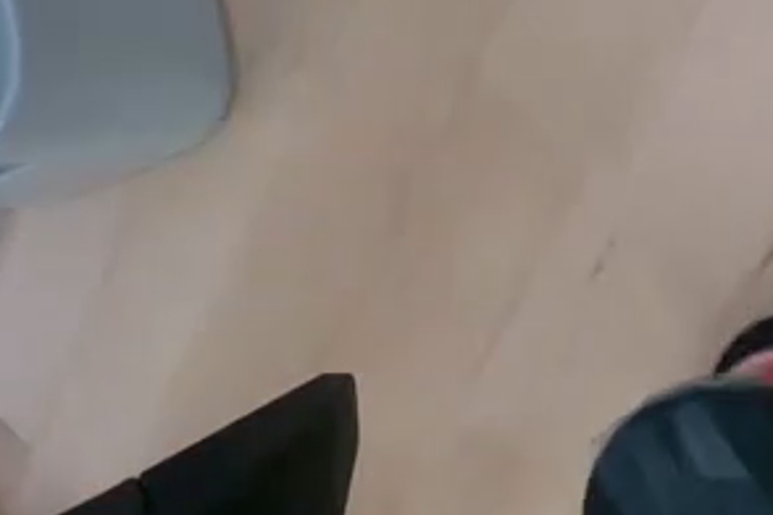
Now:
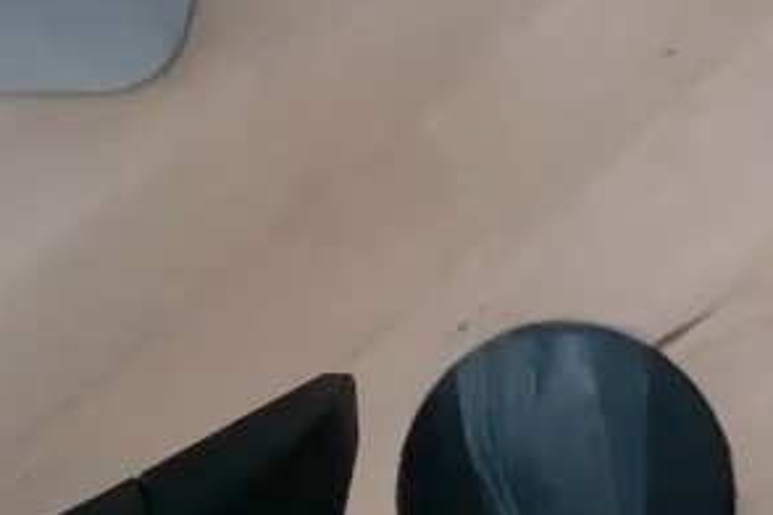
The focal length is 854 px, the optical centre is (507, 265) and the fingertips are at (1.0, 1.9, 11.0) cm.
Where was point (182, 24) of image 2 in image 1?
[225, 56]
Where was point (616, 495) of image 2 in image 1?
out of view
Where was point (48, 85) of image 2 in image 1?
[143, 159]
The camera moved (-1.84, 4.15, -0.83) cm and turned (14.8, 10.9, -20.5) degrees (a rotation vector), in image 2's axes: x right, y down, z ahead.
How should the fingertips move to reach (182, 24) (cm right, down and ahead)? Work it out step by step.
Same point in image 1: (225, 56)
Lens distortion: small
Corrected for the turn = (225, 56) rotated by (-14.8, -10.9, 20.5) degrees = (109, 153)
Shift in y = 153 - 24 = 129 px
Pixels from centre = 153 - 265 = -112 px
Depth = (focal length × move down - pixels from centre × move ahead) / shift = (854 × 4.15 - (-112) × (-0.83)) / 129 = (3544.1 - 92.96) / 129 = 3451.14 / 129 = 26.8 cm
Right of the camera = (x - centre x) × depth / focal length = (182 - 507) × 26.8 / 854 = -10.2 cm
Down from the camera = (y - centre y) × depth / focal length = (24 - 265) × 26.8 / 854 = -7.6 cm
From the fingertips = (right, down, depth) - fingertips = (-10.2, -7.6, 26.8) - (1.0, 1.9, 11.0) = (-11.2, -9.5, 15.8) cm
Between the fingers? no
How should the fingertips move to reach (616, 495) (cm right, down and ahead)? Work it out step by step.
Same point in image 1: out of view, so can't triangulate
Depth ≈ 11.2 cm
Right of the camera = (x - centre x) × depth / focal length = (616 - 507) × 11.2 / 854 = 1.4 cm
Down from the camera = (y - centre y) × depth / focal length = (495 - 265) × 11.2 / 854 = 3.0 cm
From the fingertips = (right, down, depth) - fingertips = (1.4, 3.0, 11.2) - (1.0, 1.9, 11.0) = (0.4, 1.1, 0.2) cm
Between the fingers? maybe
